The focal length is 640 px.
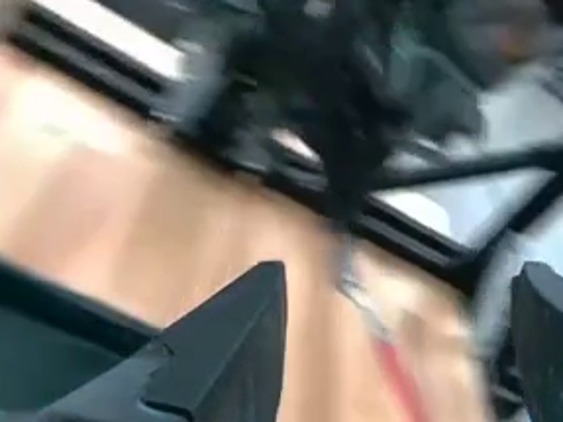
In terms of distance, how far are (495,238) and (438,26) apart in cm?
37.2

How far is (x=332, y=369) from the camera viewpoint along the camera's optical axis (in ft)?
1.85

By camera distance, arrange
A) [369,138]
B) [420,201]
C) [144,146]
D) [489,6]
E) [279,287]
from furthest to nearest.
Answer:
1. [420,201]
2. [144,146]
3. [369,138]
4. [489,6]
5. [279,287]

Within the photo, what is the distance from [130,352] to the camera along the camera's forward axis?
0.47 m

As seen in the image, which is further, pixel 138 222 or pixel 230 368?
pixel 138 222

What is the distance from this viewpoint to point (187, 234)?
0.59 meters

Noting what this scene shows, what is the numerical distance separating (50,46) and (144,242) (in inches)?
9.81

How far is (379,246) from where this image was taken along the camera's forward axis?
0.76 meters

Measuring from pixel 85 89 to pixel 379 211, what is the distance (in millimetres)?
360

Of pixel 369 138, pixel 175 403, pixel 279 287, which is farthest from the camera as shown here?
pixel 369 138

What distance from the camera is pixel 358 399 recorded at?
55.5 cm

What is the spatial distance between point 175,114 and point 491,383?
0.45m

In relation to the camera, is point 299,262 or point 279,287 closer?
point 279,287

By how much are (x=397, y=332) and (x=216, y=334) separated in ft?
1.98

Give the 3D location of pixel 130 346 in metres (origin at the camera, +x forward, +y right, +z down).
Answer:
(0.464, -0.104, 0.094)

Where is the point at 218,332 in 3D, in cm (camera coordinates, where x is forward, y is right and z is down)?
(7.8, -0.7, 1.4)

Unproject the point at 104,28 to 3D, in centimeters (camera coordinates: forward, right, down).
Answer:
(74.8, -20.0, -21.0)

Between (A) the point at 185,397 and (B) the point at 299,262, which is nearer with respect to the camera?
(A) the point at 185,397

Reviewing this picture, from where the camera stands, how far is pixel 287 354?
0.55 meters

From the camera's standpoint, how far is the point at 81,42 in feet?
2.29

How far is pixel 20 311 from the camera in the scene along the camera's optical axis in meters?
0.45

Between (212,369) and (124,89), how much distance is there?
2.121 ft

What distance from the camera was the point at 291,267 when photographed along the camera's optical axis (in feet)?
2.10
